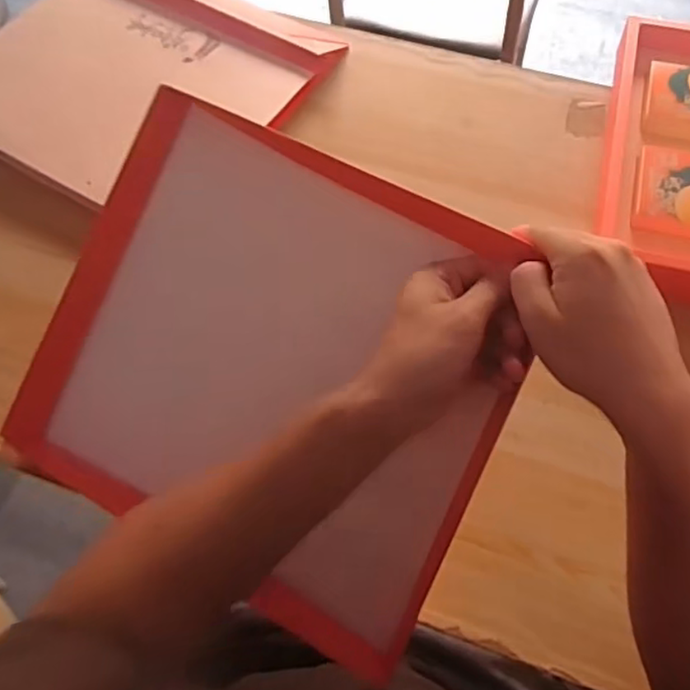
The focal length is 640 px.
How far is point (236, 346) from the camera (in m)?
0.47
